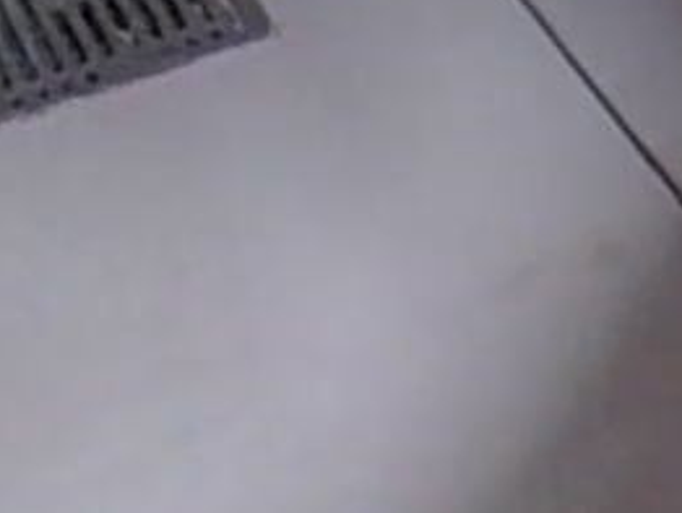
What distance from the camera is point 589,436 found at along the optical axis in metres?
0.410

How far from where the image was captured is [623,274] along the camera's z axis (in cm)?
44.0

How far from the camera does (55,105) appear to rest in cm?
50.7

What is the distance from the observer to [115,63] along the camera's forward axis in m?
0.523

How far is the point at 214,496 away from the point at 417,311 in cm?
7.3

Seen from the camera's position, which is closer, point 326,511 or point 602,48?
point 326,511

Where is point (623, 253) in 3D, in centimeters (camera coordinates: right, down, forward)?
(7.2, -0.1, 44.4)

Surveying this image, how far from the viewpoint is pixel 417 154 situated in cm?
48.7

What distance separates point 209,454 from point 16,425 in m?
0.048

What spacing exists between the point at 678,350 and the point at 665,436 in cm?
2.6

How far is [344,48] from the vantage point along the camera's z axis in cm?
51.9

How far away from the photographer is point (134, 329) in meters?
0.444

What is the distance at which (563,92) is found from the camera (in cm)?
49.6

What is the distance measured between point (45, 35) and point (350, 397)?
171 mm

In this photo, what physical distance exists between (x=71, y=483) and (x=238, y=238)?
0.084 meters

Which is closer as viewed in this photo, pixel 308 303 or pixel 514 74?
pixel 308 303

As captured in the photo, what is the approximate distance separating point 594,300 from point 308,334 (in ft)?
0.239

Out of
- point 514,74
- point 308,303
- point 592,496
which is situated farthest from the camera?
point 514,74

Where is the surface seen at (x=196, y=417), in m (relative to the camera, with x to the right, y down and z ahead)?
(-0.035, 0.039, 0.427)

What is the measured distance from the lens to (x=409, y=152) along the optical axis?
1.597 ft

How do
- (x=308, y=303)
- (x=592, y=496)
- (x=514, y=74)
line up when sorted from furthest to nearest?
1. (x=514, y=74)
2. (x=308, y=303)
3. (x=592, y=496)

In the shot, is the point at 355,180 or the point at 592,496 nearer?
the point at 592,496

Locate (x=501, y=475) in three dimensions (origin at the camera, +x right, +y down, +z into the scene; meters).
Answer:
(0.038, 0.052, 0.408)
